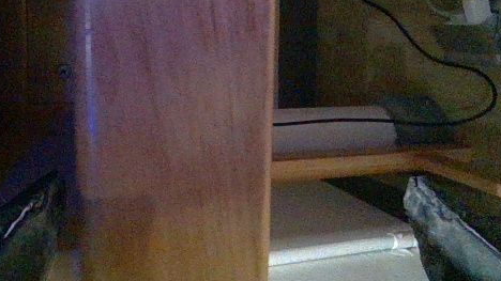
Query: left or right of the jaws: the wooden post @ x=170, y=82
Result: left
